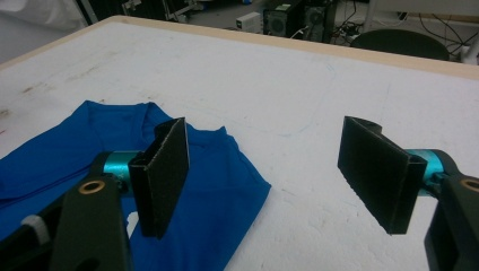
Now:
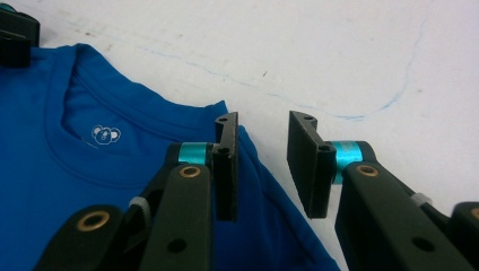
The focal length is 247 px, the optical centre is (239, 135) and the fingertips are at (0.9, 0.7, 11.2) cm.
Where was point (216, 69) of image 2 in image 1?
[220, 115]
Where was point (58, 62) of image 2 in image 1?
[138, 110]
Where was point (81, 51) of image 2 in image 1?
[150, 106]
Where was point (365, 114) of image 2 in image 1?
[292, 133]
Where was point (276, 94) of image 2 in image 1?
[250, 126]
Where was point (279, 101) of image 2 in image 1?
[252, 129]
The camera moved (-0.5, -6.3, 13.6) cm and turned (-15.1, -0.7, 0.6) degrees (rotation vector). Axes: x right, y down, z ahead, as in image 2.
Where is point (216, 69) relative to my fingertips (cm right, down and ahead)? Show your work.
Same point in image 1: (220, 115)
Lens distortion: small
With the camera's turn undone = (220, 115) rotated by (15.1, 0.7, -0.6) degrees = (221, 47)
Disparity in y = 47 - 69 = -22 px
Pixels from centre = 47 - 135 = -88 px
Depth = (focal length * move down - pixels from centre * move ahead) / disparity = (247 * (-6.3) - (-88) * 13.6) / (-22) = (-1556.1 - (-1196.8)) / (-22) = -359.3 / (-22) = 16.3 cm
Right of the camera = (x - centre x) * depth / focal length = (216 - 239) * 16.3 / 247 = -1.5 cm
Down from the camera = (y - centre y) * depth / focal length = (69 - 135) * 16.3 / 247 = -4.4 cm
From the fingertips = (right, down, depth) - fingertips = (-1.5, -4.4, 16.3) - (0.9, 0.7, 11.2) = (-2.4, -5.1, 5.1) cm
Between the fingers? no
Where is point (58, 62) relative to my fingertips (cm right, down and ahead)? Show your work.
Same point in image 1: (138, 110)
Lens distortion: small
With the camera's turn undone = (138, 110) rotated by (15.1, 0.7, -0.6) degrees = (135, 42)
Disparity in x = 135 - 58 = 77 px
Pixels from centre = 135 - 239 = -104 px
Depth = (focal length * move right - pixels from centre * move ahead) / disparity = (247 * (-0.5) - (-104) * 13.6) / 77 = (-123.5 - (-1414.4)) / 77 = 1290.9 / 77 = 16.8 cm
Right of the camera: about -12.5 cm
Down from the camera: about -5.0 cm
From the fingertips = (right, down, depth) - fingertips = (-12.5, -5.0, 16.8) - (0.9, 0.7, 11.2) = (-13.4, -5.7, 5.6) cm
Between the fingers? no
